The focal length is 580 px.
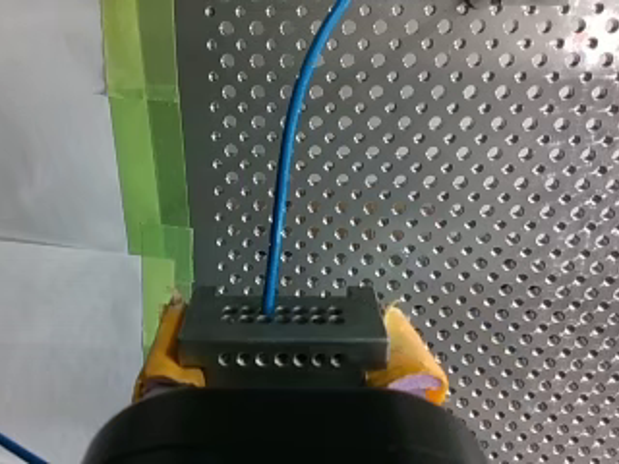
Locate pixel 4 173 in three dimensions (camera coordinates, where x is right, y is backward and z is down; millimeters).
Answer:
(-230, -429, -45)

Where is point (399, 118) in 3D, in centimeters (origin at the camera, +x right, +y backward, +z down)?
(6.0, -39.9, -7.6)

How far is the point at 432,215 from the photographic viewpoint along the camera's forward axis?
0.42 metres

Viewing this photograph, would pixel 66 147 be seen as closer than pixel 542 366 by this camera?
Yes

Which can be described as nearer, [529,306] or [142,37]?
[142,37]

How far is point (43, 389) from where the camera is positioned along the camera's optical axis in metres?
0.50

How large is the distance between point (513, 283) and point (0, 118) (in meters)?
0.39

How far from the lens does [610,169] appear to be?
0.41m

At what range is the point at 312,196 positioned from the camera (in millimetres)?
420

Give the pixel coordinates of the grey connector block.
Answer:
[283,323]

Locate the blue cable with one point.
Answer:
(281, 194)

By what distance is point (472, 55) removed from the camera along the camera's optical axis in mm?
386

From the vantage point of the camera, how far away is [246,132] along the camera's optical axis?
0.41 meters

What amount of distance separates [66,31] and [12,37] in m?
0.04

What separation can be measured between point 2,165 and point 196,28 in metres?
0.18

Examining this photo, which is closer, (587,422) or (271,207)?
(271,207)

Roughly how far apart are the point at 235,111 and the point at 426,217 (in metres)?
0.15

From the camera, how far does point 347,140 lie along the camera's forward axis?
406 millimetres

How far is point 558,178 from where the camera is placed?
408mm
